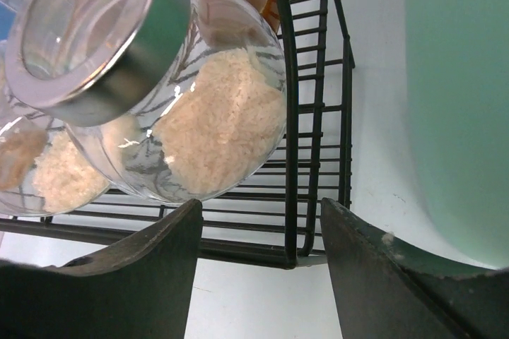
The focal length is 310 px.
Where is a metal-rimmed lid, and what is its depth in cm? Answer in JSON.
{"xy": [91, 49], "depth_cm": 10.4}
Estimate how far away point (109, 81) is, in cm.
9.8
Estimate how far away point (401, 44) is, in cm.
30.4
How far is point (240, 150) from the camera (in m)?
0.153
